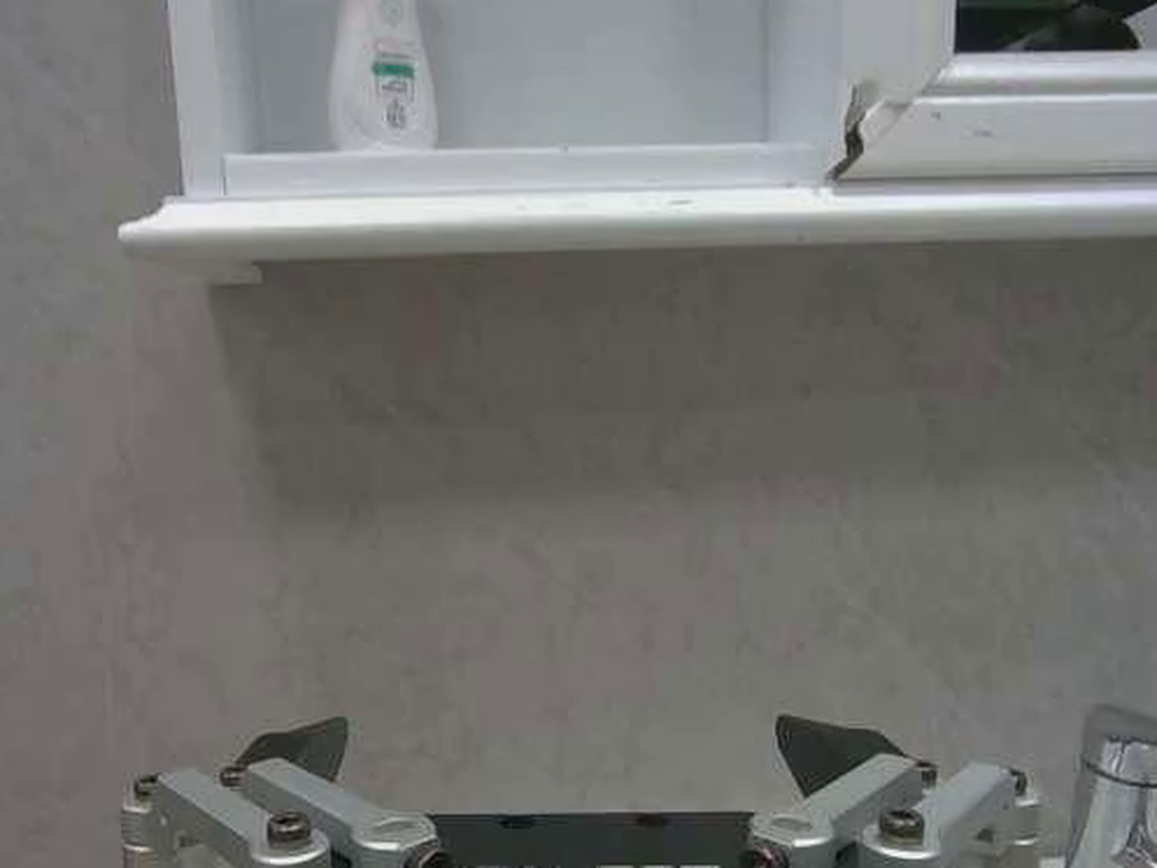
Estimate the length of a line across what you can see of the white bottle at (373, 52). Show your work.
Actual span: about 3.9 cm
Opposite edges: (336, 52), (424, 52)
Apparent span = 424 - 336 = 88 px
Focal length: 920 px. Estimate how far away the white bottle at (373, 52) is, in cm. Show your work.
Distance = focal length * actual span / apparent span = 920 * 3.9 / 88 = 40.8 cm
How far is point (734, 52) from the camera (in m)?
0.483
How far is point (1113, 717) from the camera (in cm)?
45.0
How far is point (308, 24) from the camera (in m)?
0.458
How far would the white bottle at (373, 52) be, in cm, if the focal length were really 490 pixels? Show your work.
Distance = focal length * actual span / apparent span = 490 * 3.9 / 88 = 21.7 cm
